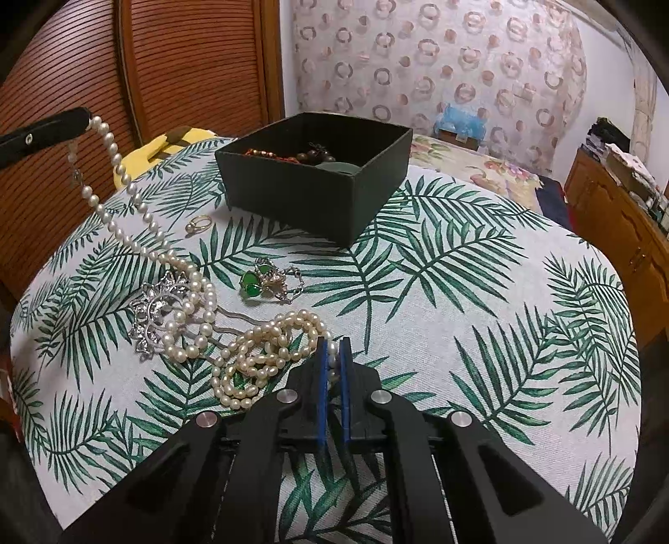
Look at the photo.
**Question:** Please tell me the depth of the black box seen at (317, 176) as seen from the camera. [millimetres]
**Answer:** 146 mm

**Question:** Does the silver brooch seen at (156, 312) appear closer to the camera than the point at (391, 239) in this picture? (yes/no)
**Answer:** Yes

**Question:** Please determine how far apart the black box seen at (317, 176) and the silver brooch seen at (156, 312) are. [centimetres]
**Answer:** 14.0 cm

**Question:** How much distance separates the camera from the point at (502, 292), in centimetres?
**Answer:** 15.2 cm

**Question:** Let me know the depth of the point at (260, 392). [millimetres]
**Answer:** 116 mm

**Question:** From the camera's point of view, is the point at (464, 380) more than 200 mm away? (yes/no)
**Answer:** No

